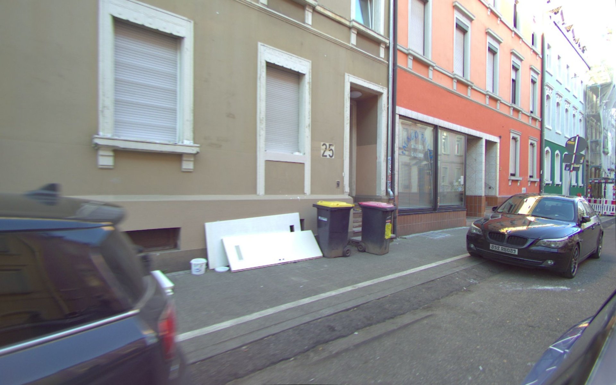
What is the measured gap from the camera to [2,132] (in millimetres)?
3799

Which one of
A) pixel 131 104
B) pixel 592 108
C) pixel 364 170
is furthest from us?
pixel 592 108

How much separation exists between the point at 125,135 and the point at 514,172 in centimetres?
1662

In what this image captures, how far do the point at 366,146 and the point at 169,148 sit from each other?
5598mm

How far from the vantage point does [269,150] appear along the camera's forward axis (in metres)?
6.18

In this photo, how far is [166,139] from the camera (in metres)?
5.14

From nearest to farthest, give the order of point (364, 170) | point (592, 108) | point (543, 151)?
point (364, 170) < point (543, 151) < point (592, 108)

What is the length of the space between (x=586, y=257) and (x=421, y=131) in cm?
500

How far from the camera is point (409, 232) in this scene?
9.32m

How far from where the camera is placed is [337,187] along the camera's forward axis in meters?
7.38

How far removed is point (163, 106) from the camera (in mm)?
5122

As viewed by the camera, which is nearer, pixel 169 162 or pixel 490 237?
pixel 169 162

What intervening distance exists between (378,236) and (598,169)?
33380 mm

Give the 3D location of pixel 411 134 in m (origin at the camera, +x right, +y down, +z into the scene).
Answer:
(3.21, -1.55, 9.51)

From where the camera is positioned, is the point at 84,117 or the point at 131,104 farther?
the point at 131,104

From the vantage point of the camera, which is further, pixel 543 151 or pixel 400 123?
pixel 543 151

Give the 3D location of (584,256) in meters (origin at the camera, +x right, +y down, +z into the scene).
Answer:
(5.51, 1.28, 6.24)

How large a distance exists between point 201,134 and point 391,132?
5193mm

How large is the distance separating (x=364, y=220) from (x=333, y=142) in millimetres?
1839

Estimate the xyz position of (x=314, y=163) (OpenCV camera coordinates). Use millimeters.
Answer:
(226, -531, 6931)

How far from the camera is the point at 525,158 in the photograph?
1587 centimetres

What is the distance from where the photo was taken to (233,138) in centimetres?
570

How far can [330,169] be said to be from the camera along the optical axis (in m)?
7.26
